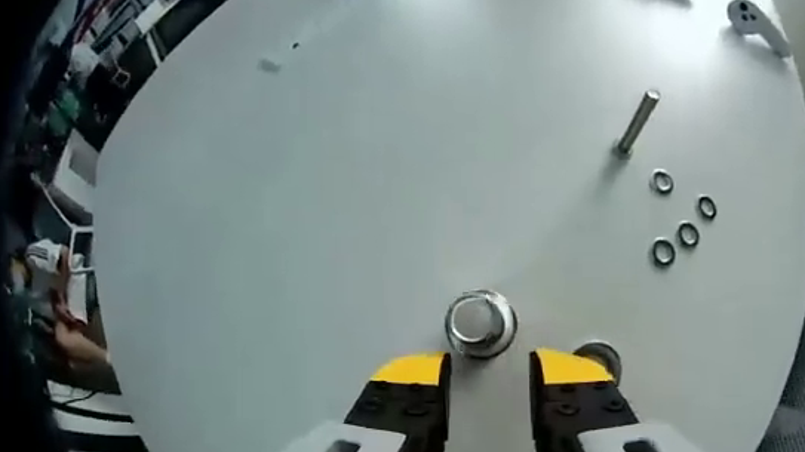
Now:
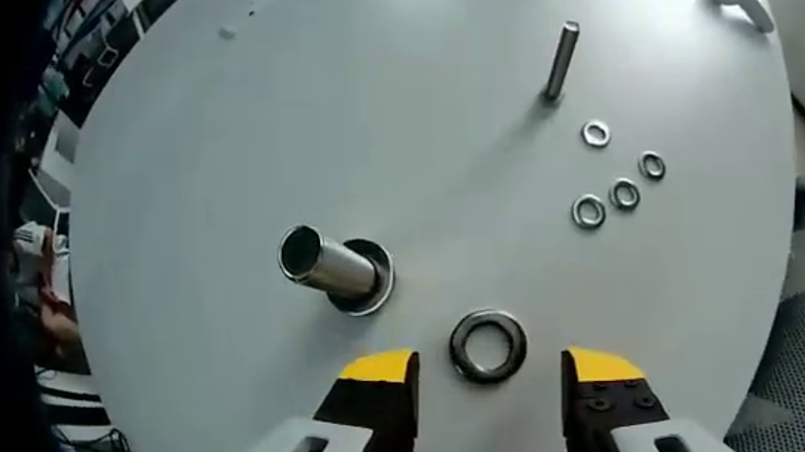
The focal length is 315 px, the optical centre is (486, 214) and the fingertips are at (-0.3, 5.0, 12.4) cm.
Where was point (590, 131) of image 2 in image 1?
[656, 178]
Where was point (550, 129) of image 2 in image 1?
[624, 179]
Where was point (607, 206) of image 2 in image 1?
[675, 246]
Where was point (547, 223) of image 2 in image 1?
[631, 264]
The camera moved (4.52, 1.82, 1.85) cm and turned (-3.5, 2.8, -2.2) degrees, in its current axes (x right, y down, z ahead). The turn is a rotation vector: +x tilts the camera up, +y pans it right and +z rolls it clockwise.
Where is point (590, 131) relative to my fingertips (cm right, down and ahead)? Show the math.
In image 1: (656, 178)
Lens distortion: too large to triangulate
Estimated depth ~ 18.1 cm
Right of the camera ~ 6.4 cm
Down from the camera ~ -5.1 cm
From the fingertips = (right, down, depth) - fingertips = (6.4, -5.1, 18.1) - (-0.3, 5.0, 12.4) = (6.7, -10.1, 5.7) cm
Between the fingers? no
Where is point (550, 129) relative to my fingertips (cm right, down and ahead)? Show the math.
In image 1: (624, 179)
Lens distortion: too large to triangulate
Estimated depth ~ 17.9 cm
Right of the camera ~ 3.8 cm
Down from the camera ~ -5.0 cm
From the fingertips = (right, down, depth) - fingertips = (3.8, -5.0, 17.9) - (-0.3, 5.0, 12.4) = (4.1, -10.0, 5.5) cm
Between the fingers? no
